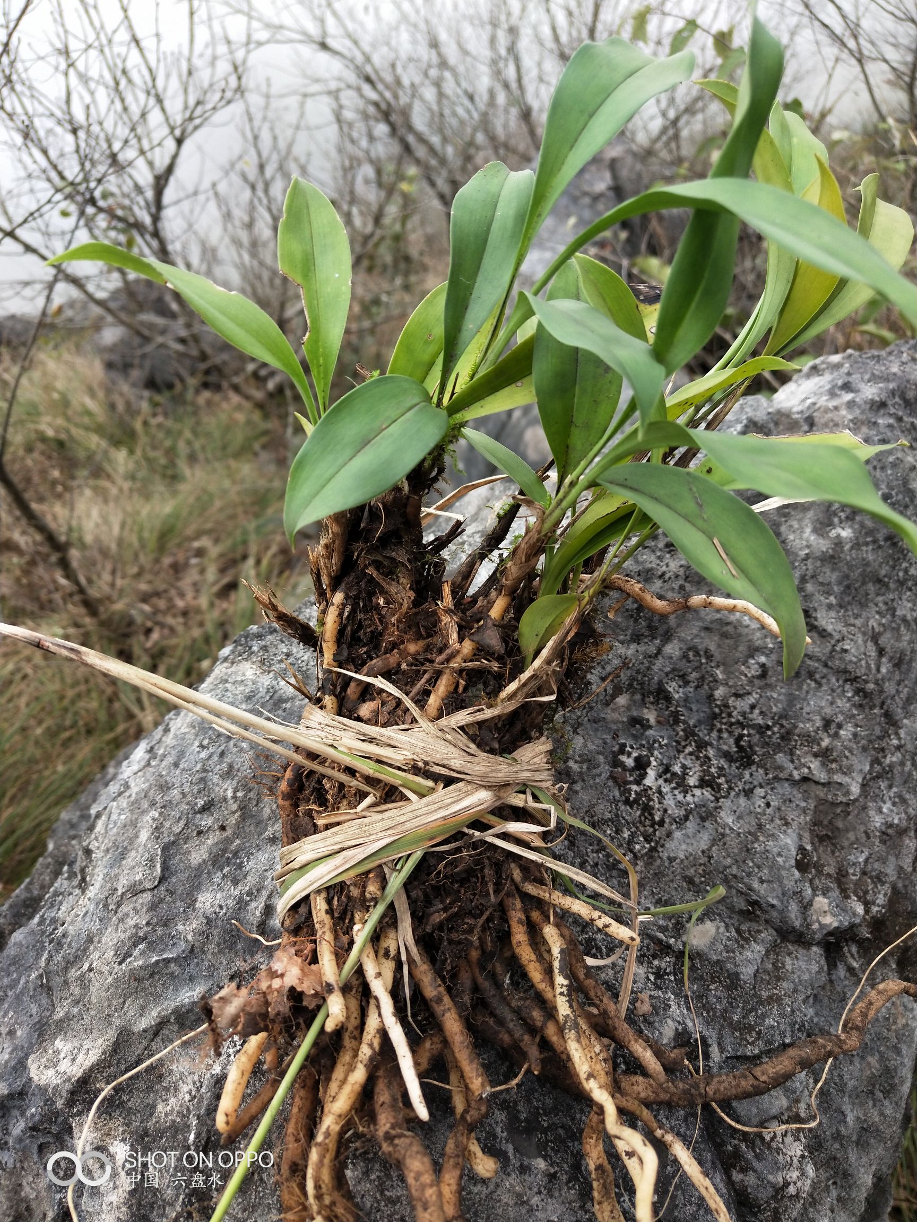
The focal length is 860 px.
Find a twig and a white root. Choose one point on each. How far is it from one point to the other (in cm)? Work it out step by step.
Twig: at (576, 909), depth ≈ 28.1 cm
White root: at (345, 1099), depth ≈ 25.2 cm
Difference across the image ≈ 8.4 cm
Depth difference = 28.1 - 25.2 = 2.9 cm
Total distance = sqrt(difference across the image^2 + depth difference^2) = sqrt(8.4^2 + 2.9^2) = 8.9 cm
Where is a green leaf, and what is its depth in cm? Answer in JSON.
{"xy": [717, 231], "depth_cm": 21.4}
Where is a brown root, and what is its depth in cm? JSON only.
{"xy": [450, 1024], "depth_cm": 26.7}
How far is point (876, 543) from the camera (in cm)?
39.7
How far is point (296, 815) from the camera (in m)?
0.294
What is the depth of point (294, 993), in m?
0.265
